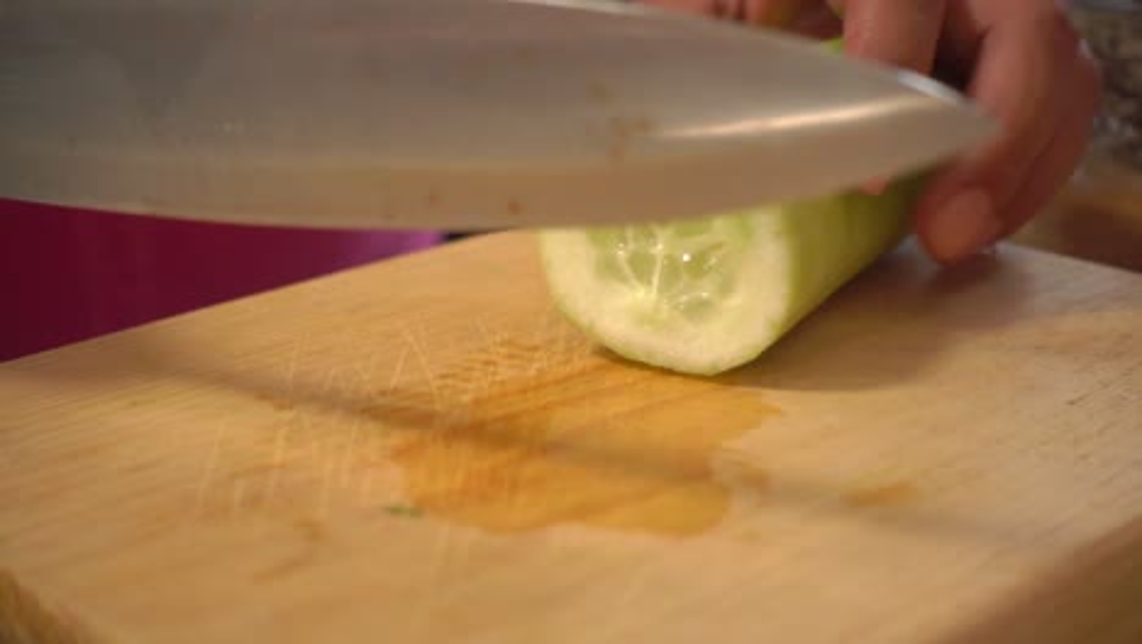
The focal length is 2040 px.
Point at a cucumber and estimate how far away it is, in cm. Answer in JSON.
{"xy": [721, 274], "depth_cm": 38.9}
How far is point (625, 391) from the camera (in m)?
0.382
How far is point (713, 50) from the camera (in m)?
0.312
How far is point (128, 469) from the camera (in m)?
0.353
